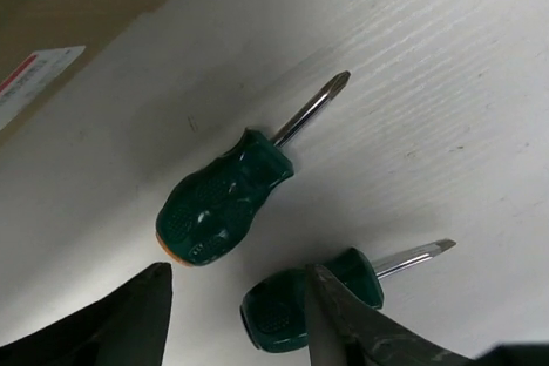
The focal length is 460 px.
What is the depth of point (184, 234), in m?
0.18
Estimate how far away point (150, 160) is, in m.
0.20
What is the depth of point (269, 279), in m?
0.20
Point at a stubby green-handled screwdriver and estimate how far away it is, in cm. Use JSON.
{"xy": [205, 217], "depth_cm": 17.8}
